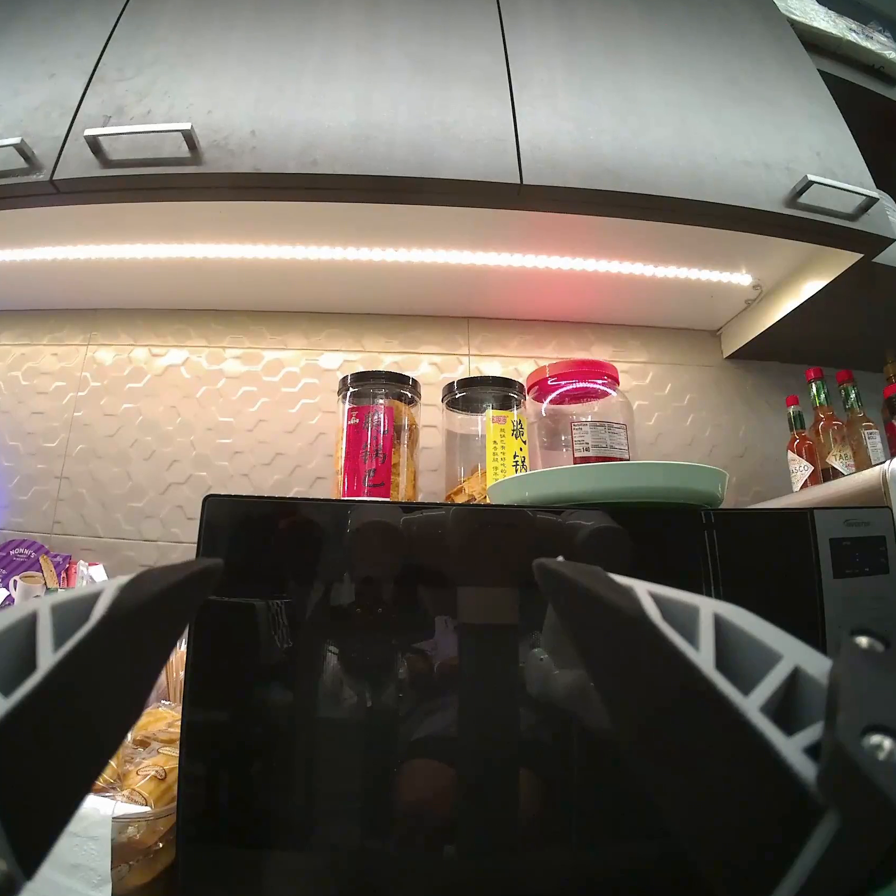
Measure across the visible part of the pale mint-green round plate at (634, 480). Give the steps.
True size: about 15.9 cm
Opposite edges: (493, 483), (726, 484)
Size in pixels = sqrt((726 - 493)^2 + (484 - 483)^2) = 233 px
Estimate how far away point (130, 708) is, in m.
0.08
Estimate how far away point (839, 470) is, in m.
0.56
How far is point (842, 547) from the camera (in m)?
0.33
